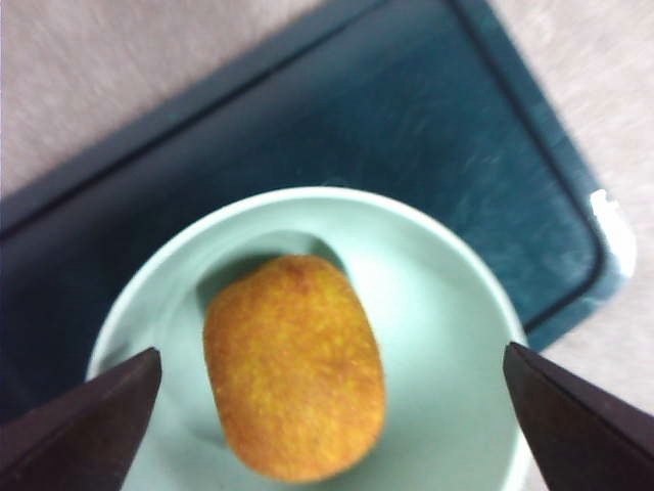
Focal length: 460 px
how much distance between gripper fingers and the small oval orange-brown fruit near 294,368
18 millimeters
